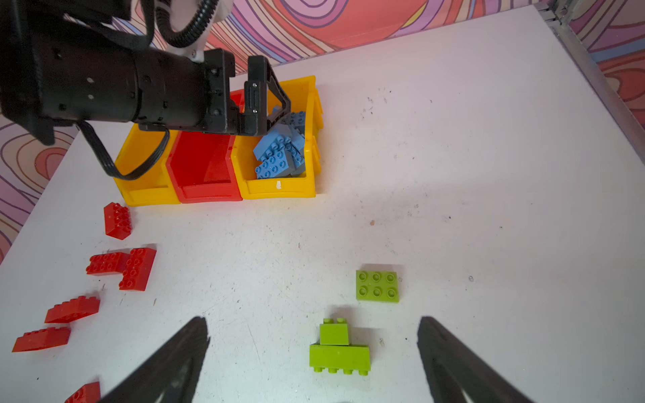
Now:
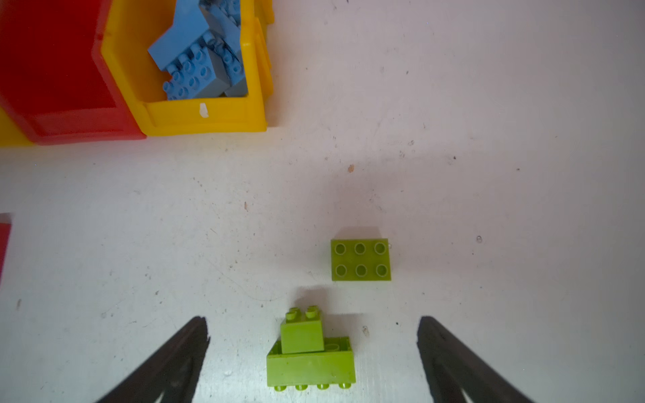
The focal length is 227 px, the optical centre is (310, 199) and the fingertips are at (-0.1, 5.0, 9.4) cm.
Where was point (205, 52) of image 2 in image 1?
[282, 152]
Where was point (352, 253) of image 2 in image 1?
[370, 280]
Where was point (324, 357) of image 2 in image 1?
[348, 349]
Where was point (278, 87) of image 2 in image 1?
[324, 168]
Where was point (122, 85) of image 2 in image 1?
[237, 171]
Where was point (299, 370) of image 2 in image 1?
[331, 357]
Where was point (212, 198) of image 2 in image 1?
[277, 239]
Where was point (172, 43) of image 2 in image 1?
[263, 144]
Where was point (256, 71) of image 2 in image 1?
[312, 163]
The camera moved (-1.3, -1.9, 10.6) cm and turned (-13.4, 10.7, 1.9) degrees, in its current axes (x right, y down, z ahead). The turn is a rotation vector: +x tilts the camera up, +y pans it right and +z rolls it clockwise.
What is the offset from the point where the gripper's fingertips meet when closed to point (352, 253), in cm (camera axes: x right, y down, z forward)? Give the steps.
Match in image 1: (370, 280)
Lens distortion: small, but non-square pixels can throw off triangulation
Depth by eye ≈ 18.9 cm
Right of the camera ≈ 3.5 cm
Down from the camera ≈ 4.3 cm
From the fingertips = (right, down, depth) - fingertips = (3.5, 4.3, 18.9) - (-0.1, 5.0, 9.4) = (3.6, -0.7, 9.5) cm
Between the fingers? no
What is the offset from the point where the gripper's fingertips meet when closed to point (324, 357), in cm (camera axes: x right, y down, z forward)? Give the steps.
Match in image 1: (348, 349)
Lens distortion: small
Corrected for the turn = (348, 349) rotated by (13.4, -10.7, -1.9) degrees = (307, 280)
Parallax in y = 280 - 357 = -77 px
Pixels from centre = 280 - 199 = 81 px
Depth = (focal length · move down - pixels from centre · move ahead) / parallax = (227 · (-1.9) - 81 · 10.6) / (-77) = (-431.3 - 858.6) / (-77) = -1289.9 / (-77) = 16.8 cm
Right of the camera ≈ 1.0 cm
Down from the camera ≈ 11.0 cm
From the fingertips = (right, down, depth) - fingertips = (1.0, 11.0, 16.8) - (-0.1, 5.0, 9.4) = (1.1, 6.0, 7.4) cm
Between the fingers? no
